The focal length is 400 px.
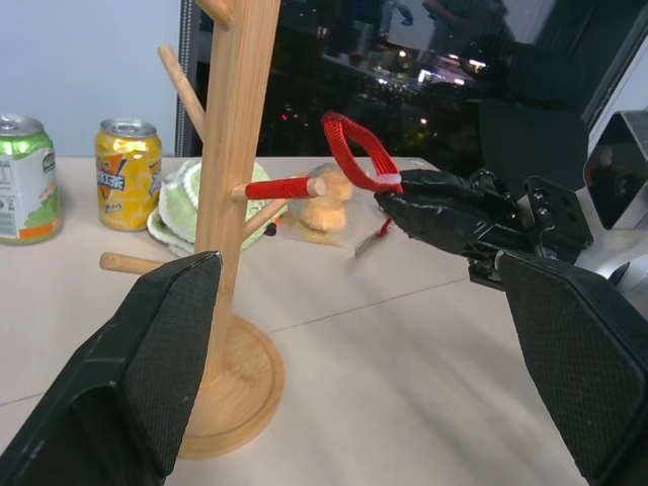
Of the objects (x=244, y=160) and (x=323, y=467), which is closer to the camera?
(x=244, y=160)

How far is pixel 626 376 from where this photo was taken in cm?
6.1

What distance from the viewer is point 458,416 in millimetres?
341

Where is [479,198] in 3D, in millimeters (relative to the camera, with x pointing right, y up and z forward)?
(79, 23, 204)

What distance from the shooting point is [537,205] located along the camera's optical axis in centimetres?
19.4

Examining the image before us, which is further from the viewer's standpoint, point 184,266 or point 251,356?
point 251,356

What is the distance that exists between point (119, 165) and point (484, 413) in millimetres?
427

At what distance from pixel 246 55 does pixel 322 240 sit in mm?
381

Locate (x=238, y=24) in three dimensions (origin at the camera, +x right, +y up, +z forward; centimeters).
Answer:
(-3.4, 8.7, 15.7)

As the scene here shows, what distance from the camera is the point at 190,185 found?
0.497 m

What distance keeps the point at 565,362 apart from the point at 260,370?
28.1 centimetres

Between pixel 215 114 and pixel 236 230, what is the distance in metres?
0.067

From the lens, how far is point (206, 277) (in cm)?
9.5

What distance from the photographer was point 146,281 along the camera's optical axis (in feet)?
0.256

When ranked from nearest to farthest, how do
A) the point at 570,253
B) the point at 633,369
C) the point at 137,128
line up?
the point at 633,369, the point at 570,253, the point at 137,128

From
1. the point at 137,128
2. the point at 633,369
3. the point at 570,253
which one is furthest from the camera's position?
the point at 137,128

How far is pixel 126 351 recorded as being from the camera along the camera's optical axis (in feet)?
0.201

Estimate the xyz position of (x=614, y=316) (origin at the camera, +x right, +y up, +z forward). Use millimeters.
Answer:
(49, -12, 67)

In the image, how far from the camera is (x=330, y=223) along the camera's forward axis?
54.2 centimetres

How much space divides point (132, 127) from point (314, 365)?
31.3 centimetres

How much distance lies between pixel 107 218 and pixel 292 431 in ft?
1.065

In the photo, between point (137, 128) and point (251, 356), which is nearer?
point (251, 356)

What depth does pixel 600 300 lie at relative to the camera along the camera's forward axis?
0.231 ft
